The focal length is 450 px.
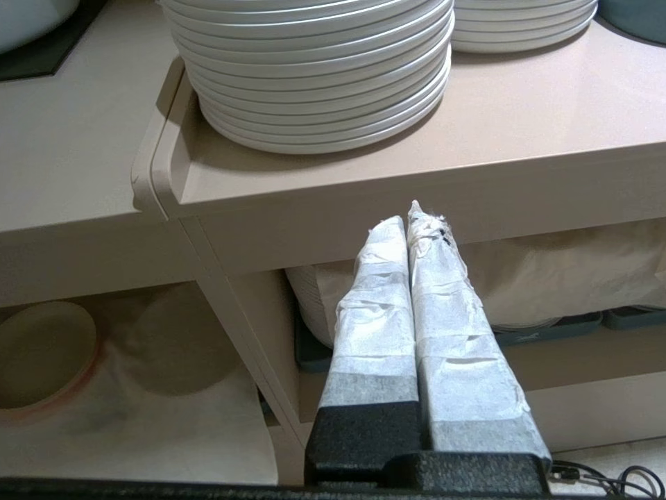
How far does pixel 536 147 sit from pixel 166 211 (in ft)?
0.97

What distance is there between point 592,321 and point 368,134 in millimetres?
573

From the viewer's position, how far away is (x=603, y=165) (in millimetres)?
343

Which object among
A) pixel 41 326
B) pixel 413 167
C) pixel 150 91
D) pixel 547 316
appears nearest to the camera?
pixel 413 167

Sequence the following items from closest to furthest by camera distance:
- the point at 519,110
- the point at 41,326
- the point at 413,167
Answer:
the point at 413,167 → the point at 519,110 → the point at 41,326

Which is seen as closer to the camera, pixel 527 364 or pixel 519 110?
pixel 519 110

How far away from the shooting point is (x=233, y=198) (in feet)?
1.15

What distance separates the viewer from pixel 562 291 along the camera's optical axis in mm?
627

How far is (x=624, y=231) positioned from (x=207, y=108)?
0.54 meters

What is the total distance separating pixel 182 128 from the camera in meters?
0.38

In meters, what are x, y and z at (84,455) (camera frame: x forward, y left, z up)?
(0.707, 0.377, -0.314)

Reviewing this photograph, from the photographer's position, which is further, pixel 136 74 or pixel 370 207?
pixel 136 74

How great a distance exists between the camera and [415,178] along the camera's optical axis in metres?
0.34

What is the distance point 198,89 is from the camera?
37.2 cm

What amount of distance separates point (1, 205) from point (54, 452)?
0.50m

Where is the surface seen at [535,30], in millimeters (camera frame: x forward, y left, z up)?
(413, -197, 212)

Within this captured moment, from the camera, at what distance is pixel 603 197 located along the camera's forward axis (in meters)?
0.37

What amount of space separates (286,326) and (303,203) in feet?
1.21

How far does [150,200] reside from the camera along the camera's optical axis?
1.138ft

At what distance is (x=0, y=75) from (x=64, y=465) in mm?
553

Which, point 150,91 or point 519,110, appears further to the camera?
point 150,91

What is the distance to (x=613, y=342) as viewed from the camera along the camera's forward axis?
710 mm

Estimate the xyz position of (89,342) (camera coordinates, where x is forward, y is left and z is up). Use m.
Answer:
(0.770, 0.400, -0.153)
